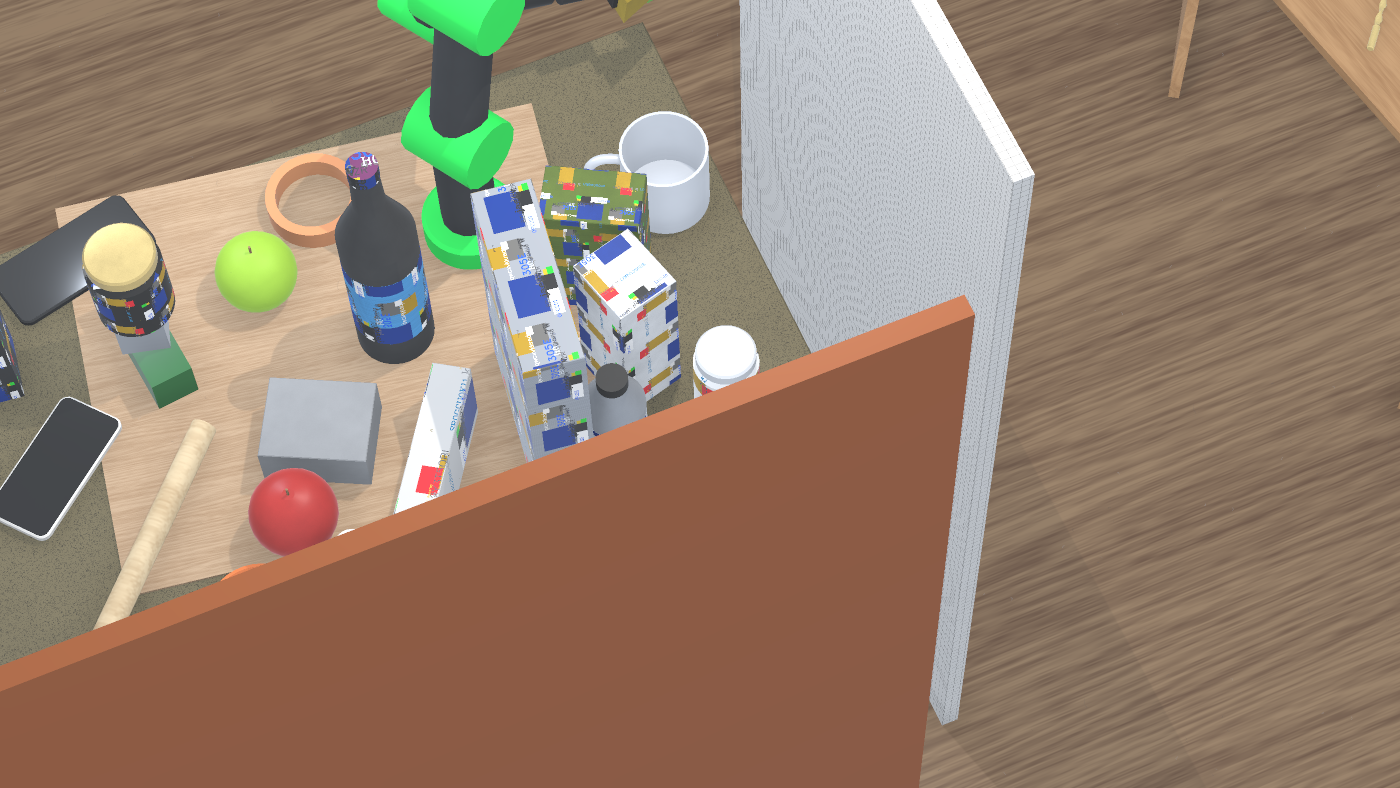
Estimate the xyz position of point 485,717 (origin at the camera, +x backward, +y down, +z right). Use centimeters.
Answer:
(-276.8, 28.5, -18.9)

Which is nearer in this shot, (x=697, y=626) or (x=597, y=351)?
(x=697, y=626)

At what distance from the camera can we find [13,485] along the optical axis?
3004 mm

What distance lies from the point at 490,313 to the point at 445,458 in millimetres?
154

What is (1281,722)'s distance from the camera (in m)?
3.68

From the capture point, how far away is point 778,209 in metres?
3.51

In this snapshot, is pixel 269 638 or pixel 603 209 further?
pixel 603 209

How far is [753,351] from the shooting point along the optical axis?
291.6 centimetres

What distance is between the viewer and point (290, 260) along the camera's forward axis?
3063 mm

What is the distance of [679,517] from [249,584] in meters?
0.38

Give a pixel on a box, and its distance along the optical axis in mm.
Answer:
(629,313), 2876 mm

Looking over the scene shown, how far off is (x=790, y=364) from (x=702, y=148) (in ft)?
2.21

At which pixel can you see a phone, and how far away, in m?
[56, 467], 3.012 m

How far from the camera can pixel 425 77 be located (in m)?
4.13

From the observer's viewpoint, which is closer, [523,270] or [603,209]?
[523,270]

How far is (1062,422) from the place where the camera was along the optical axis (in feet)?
12.70

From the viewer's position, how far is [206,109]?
411.0 centimetres

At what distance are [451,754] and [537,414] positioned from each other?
1.028ft

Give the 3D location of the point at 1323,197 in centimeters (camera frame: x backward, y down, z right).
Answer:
(-401.6, -25.1, 79.7)
